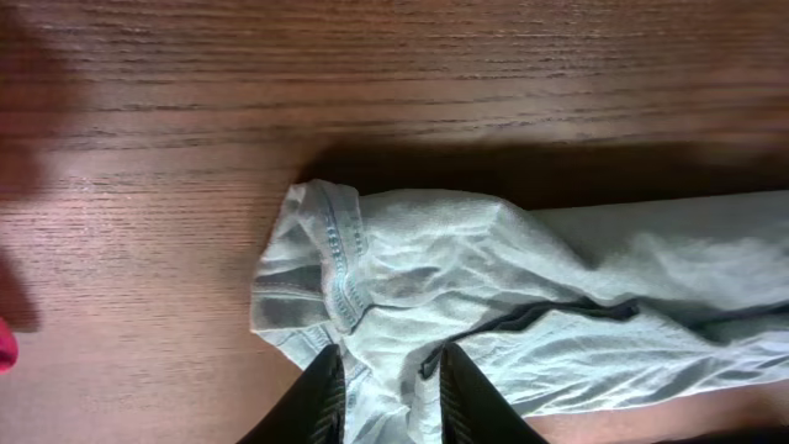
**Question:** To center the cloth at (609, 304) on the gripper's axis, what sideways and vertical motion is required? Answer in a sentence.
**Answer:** To center the cloth at (609, 304) on the tool axis, the gripper moves 82 mm to the right and 22 mm down.

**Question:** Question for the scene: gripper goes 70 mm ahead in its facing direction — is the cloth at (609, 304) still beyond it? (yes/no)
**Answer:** No.

